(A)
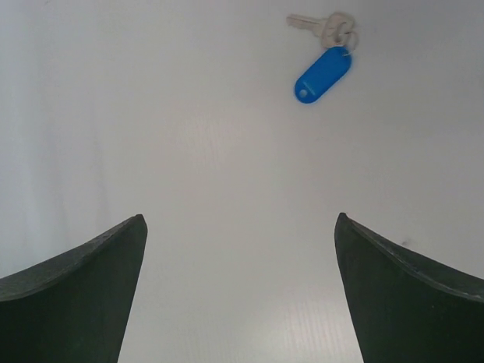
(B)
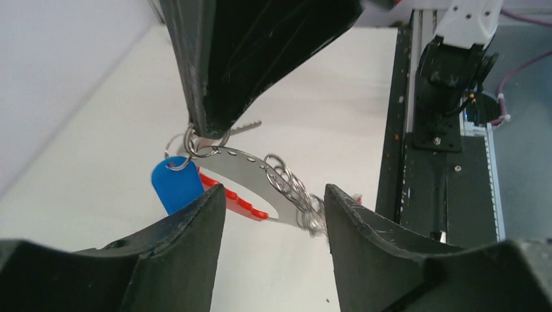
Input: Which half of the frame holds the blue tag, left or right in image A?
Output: Right
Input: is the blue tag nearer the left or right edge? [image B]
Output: Left
